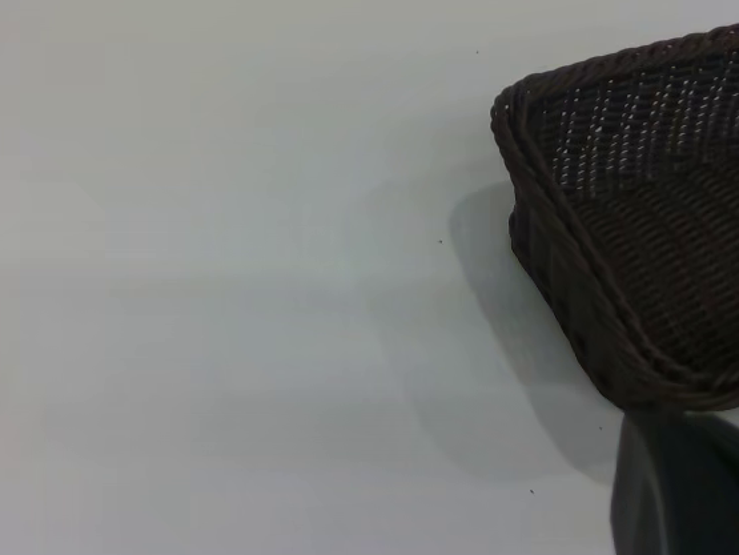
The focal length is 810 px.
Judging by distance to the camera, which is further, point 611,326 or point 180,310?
point 180,310

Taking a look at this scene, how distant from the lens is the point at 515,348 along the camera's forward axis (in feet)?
1.53

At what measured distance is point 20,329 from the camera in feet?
1.50

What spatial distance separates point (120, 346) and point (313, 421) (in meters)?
0.12

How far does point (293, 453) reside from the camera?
425mm

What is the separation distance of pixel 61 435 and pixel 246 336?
0.11m

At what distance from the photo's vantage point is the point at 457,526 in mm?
408

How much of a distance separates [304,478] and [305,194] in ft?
0.61

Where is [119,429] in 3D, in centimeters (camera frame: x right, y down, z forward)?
(-13.1, 8.0, 42.8)

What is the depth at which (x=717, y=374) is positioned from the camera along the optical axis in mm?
350

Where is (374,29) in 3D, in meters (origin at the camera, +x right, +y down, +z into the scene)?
(0.004, -0.183, 0.605)

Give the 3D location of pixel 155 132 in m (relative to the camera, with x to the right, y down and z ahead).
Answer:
(-0.141, -0.096, 0.542)

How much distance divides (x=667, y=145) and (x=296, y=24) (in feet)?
0.92

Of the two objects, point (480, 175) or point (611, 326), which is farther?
point (480, 175)

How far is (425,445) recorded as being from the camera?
0.43m

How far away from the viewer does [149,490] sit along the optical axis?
411 millimetres

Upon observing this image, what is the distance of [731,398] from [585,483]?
106 mm

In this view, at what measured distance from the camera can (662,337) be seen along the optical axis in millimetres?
433

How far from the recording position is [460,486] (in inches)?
16.53

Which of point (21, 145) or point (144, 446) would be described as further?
point (21, 145)

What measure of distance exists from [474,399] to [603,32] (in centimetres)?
32.2
